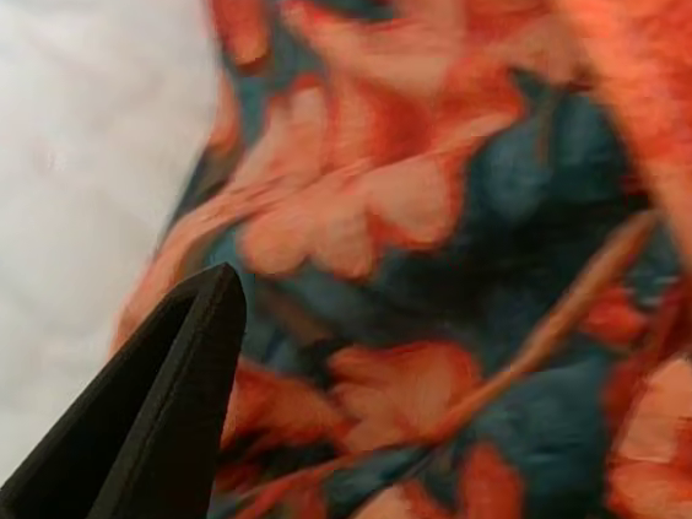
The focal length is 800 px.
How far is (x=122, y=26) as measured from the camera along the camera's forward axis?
1.260ft

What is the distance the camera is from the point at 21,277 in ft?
1.138

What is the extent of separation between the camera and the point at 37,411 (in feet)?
1.078

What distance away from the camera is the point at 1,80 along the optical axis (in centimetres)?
37.5

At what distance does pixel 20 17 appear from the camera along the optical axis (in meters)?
0.385

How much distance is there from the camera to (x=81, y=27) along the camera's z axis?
0.383 meters

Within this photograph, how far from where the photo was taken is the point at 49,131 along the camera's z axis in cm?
36.7

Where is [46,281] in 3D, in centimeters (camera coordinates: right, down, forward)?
(-12.0, 1.0, 34.6)

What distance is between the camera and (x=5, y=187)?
359mm

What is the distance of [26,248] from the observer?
35.0 cm

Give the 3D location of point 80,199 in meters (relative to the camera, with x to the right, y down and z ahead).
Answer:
(-0.109, -0.024, 0.357)

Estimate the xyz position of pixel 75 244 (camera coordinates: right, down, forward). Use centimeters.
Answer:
(-10.9, -0.5, 35.1)
